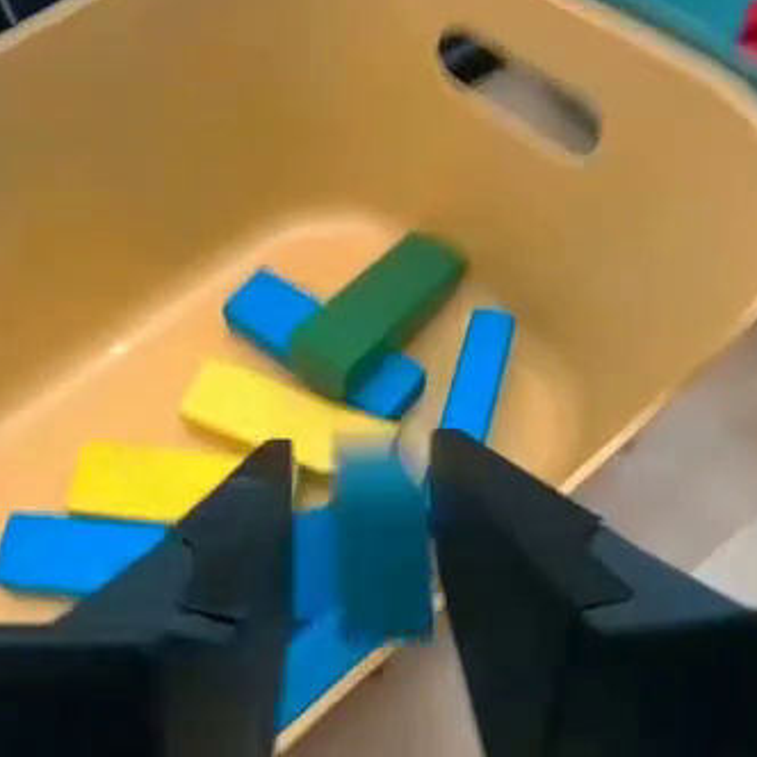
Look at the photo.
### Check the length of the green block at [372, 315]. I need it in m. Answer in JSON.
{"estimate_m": 0.073}

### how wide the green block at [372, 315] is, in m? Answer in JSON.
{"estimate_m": 0.028}

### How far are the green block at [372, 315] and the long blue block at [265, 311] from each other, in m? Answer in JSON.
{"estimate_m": 0.041}

